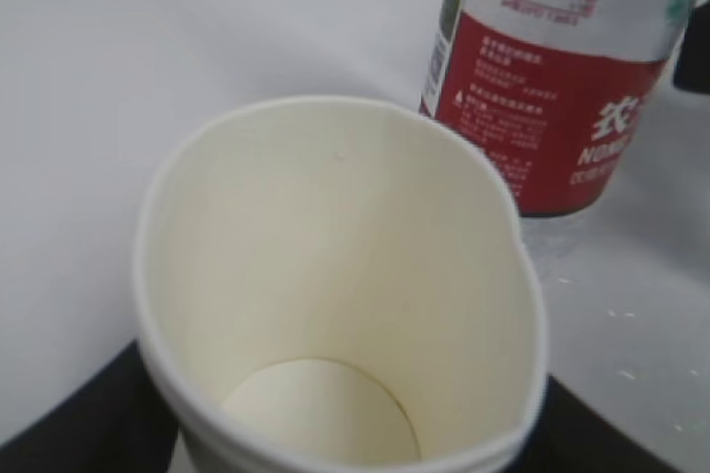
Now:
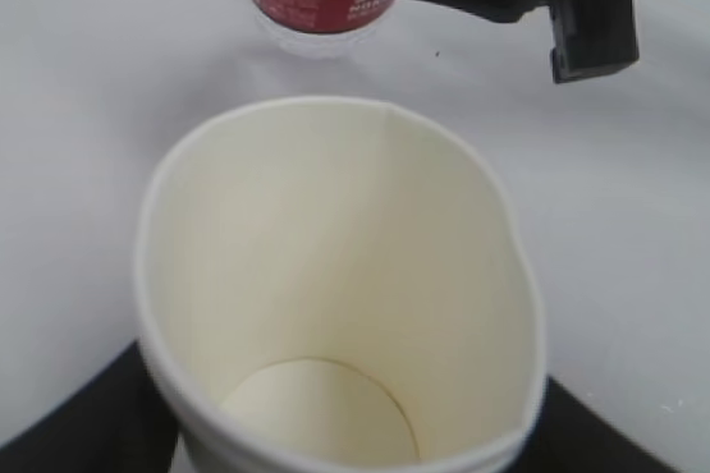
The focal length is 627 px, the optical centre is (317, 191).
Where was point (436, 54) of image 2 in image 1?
hidden
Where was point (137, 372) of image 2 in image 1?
on the gripper
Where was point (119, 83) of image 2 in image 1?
[159, 56]
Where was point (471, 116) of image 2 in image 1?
hidden
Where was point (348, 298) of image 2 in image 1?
[419, 231]
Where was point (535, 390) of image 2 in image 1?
on the gripper
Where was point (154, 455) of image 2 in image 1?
on the gripper
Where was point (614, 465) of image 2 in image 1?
on the gripper
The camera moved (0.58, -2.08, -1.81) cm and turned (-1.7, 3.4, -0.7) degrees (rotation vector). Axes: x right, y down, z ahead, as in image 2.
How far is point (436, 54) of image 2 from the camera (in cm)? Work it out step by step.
Match in image 1: hidden, so can't triangulate
Estimated depth ~ 36.5 cm
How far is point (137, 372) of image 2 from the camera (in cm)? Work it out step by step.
Match in image 1: it moves with the camera, so can't triangulate
Estimated depth ~ 9.7 cm
